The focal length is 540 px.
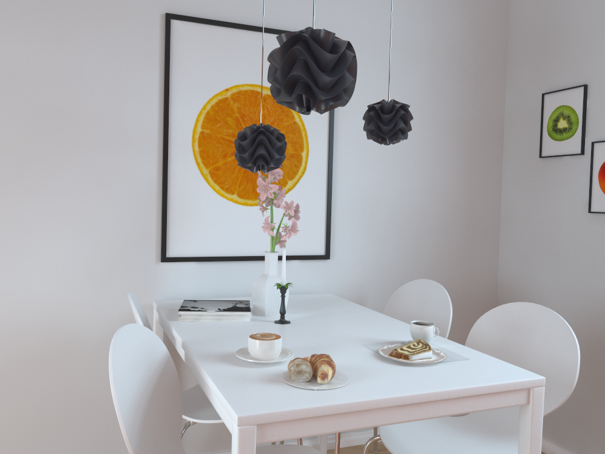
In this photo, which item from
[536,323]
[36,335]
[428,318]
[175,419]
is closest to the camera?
[175,419]

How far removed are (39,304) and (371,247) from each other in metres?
1.53

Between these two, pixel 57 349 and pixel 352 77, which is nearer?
pixel 352 77

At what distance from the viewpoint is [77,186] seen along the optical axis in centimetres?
215

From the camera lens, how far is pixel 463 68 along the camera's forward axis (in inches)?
113

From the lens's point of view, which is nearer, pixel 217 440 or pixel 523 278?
pixel 217 440

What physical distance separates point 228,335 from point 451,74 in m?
1.89

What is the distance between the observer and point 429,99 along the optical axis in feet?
9.14

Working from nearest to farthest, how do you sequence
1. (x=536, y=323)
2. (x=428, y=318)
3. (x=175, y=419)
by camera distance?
(x=175, y=419) < (x=536, y=323) < (x=428, y=318)

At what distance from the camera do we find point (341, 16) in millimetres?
2564

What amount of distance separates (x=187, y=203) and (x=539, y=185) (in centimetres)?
176

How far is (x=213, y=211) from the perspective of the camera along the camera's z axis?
2.36 meters

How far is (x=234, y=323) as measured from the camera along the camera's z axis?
6.26 ft

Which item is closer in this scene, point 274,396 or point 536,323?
point 274,396

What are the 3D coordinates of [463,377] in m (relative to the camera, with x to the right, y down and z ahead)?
(0.41, 0.39, 1.40)

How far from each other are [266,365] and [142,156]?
1188mm

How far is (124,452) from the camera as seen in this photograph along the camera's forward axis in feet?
7.48

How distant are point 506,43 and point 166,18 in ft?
6.05

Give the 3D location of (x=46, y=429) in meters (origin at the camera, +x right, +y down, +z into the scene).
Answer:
(-1.04, 0.82, 2.15)

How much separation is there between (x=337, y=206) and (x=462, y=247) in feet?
2.57

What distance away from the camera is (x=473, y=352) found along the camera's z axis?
164cm

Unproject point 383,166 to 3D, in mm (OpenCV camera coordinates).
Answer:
(402, -302, 2700)

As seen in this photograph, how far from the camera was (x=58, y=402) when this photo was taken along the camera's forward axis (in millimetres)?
2165
